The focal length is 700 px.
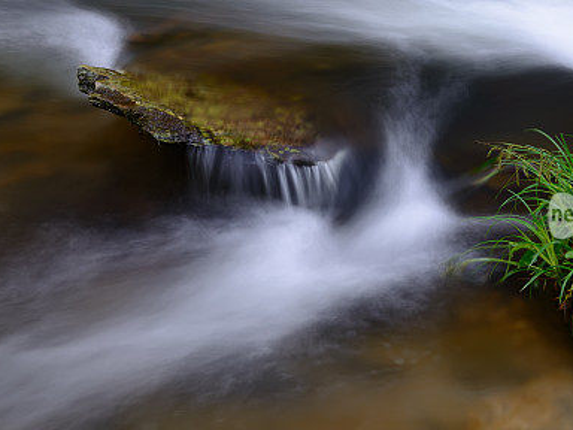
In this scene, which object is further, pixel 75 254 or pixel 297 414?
pixel 75 254

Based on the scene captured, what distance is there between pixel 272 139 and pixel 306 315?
51.8 inches

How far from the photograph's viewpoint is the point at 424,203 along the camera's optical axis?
4435 millimetres

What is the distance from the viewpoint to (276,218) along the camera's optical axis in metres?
4.33

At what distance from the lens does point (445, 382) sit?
298 centimetres

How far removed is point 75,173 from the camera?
4.37m

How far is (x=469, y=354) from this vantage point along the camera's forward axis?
315cm

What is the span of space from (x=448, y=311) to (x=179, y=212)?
176cm

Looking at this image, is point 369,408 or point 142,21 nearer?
point 369,408

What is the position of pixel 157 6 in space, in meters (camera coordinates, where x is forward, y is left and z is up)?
(5.90, 1.09, 1.75)

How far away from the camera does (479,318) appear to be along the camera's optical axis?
337cm

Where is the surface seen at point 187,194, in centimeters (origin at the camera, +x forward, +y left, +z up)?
(442, 63, 13)

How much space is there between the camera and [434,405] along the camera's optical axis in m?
2.86

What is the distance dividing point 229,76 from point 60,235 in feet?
5.23

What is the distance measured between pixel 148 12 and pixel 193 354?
3544mm

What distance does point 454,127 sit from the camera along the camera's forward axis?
488cm

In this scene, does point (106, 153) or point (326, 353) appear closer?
point (326, 353)

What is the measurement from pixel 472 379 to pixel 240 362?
1.01 meters

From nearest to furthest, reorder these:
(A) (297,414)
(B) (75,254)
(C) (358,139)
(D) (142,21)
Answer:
(A) (297,414) < (B) (75,254) < (C) (358,139) < (D) (142,21)

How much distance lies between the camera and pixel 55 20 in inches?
231

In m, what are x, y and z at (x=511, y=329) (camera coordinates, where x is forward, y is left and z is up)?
(3.28, -1.05, -0.53)

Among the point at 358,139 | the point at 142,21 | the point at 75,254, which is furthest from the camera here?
the point at 142,21

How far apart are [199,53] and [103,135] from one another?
967 mm
